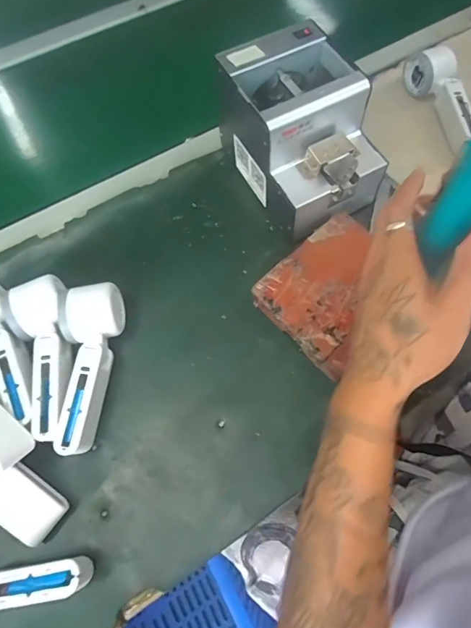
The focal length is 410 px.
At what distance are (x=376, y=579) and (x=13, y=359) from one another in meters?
0.37

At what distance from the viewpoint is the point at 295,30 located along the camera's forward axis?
428 mm

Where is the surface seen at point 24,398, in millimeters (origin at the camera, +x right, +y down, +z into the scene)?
(-200, 78, 421)

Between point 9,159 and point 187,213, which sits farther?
point 9,159

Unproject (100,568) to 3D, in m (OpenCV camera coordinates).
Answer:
(-0.118, 0.224, 0.403)

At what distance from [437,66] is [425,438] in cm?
52.9

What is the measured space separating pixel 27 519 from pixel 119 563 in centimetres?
9.0

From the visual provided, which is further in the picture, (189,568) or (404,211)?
(189,568)

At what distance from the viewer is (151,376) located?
0.45 metres

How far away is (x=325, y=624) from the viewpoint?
0.28 metres

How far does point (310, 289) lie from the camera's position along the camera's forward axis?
0.43 meters

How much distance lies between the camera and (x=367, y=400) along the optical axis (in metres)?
0.29

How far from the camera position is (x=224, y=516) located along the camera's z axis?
0.41 meters

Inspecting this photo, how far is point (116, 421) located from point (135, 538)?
0.11 m

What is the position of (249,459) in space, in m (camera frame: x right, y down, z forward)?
(0.016, 0.140, 0.422)

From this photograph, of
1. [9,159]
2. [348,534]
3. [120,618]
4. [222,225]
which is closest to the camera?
[348,534]

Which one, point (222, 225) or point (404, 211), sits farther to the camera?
point (222, 225)

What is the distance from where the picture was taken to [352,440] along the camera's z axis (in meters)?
0.29

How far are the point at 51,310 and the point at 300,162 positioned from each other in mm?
311

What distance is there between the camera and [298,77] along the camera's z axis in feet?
1.54

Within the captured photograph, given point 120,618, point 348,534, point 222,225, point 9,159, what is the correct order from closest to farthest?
point 348,534 < point 120,618 < point 222,225 < point 9,159

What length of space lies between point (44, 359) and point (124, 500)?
0.16m

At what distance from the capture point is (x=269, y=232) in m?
0.51
